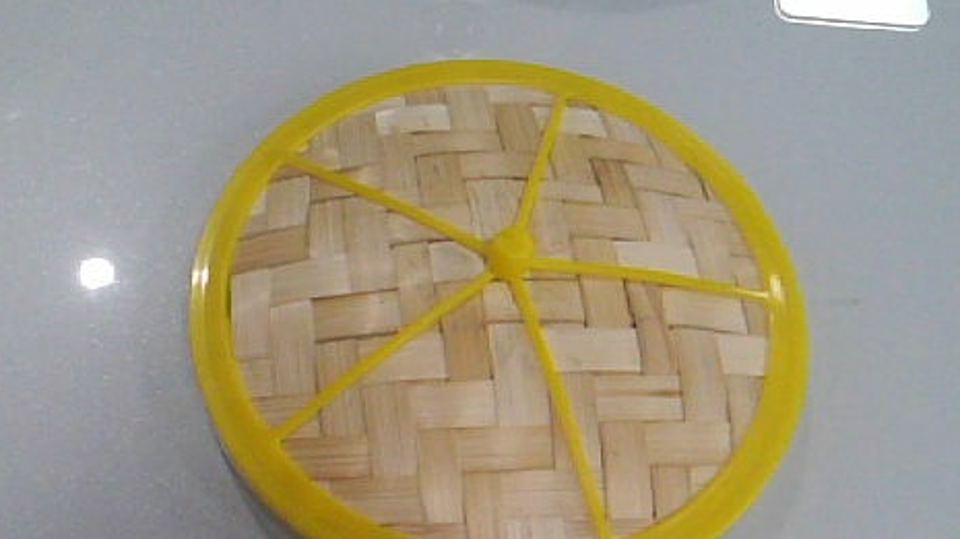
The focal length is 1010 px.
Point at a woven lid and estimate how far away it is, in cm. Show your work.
Pixel: (498, 316)
Edge pixels: (208, 401), (782, 254)
Size in pixels = sqrt((782 - 208)**2 + (401 - 254)**2) = 593 px
Real size ~ 21.8 cm
Distance = focal length * real size / size in pixels = 1010 * 21.8 / 593 = 37.1 cm
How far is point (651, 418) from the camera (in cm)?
34.1
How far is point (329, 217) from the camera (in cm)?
36.9
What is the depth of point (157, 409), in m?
0.362
